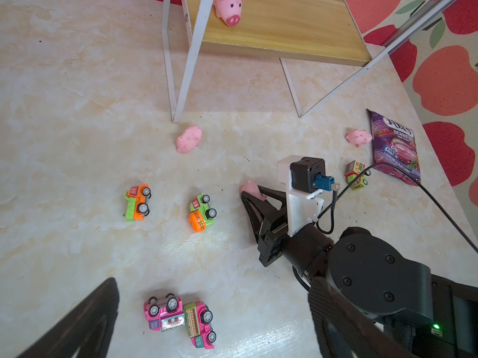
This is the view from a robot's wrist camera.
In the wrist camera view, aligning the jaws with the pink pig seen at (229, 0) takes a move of 1.9 cm to the right and 14.0 cm up.
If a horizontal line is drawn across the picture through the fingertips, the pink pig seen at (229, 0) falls above it.
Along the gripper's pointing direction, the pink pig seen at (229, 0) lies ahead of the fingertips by 22.4 cm.
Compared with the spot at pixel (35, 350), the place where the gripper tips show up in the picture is higher.
